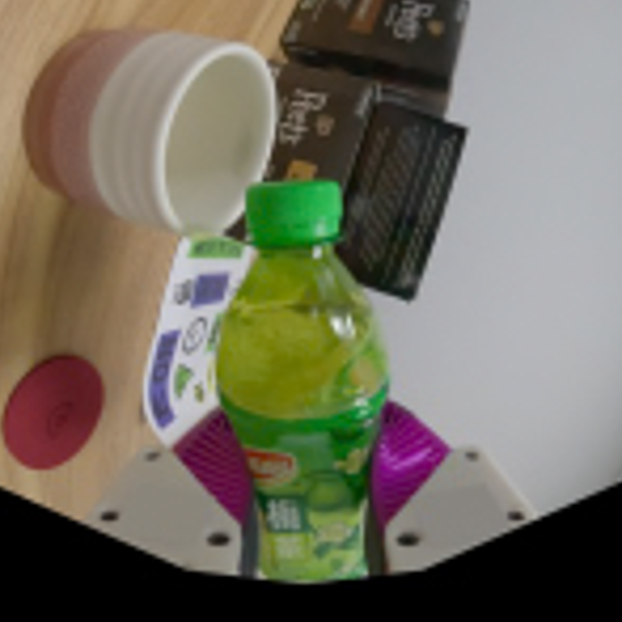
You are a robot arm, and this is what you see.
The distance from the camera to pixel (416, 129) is 0.224 meters.
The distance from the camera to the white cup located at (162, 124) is 0.086 meters.
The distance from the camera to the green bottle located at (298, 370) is 0.093 meters.
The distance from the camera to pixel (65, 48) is 0.095 meters.
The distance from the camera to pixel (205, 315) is 0.331 meters.
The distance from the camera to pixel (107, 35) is 0.095 meters.
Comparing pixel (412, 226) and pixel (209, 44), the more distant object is pixel (412, 226).
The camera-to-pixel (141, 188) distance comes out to 0.099 meters.
